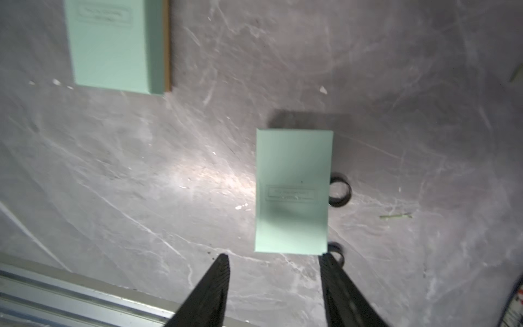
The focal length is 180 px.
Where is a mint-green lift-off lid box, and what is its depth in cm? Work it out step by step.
Pixel: (293, 152)
Endpoints: (256, 190), (328, 192)
Span in pixels = sqrt((328 - 256)^2 + (192 - 190)^2) = 72 px
Actual span: about 4.6 cm
Depth = focal length * actual span / span in pixels = 180 * 4.6 / 72 = 11.5 cm
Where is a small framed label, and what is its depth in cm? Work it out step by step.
Pixel: (93, 12)
Endpoints: (77, 10), (131, 17)
Span in pixels = sqrt((131 - 77)^2 + (17 - 10)^2) = 54 px
Actual span: about 3.3 cm
Depth = focal length * actual span / span in pixels = 180 * 3.3 / 54 = 11.0 cm
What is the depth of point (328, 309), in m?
0.085
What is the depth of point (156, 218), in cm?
17.3
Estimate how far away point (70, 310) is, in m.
0.204
